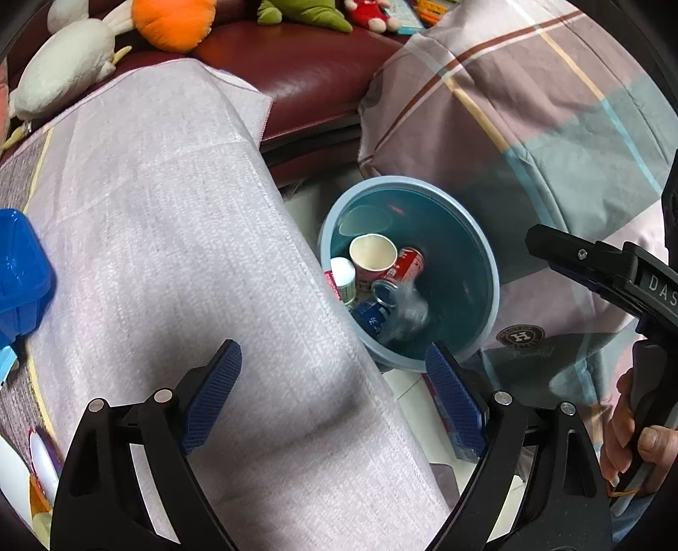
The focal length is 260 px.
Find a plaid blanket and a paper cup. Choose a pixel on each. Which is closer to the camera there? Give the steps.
Plaid blanket: at (514, 106), depth ≈ 22.0 cm
Paper cup: at (373, 253), depth ≈ 39.9 cm
Compare the depths: 22.0 < 39.9
Answer: plaid blanket
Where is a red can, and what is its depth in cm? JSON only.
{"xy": [408, 266], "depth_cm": 39.0}
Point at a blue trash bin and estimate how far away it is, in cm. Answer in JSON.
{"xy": [403, 209], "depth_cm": 35.6}
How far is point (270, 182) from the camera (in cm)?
20.4
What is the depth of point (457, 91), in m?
0.26
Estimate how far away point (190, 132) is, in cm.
19.1
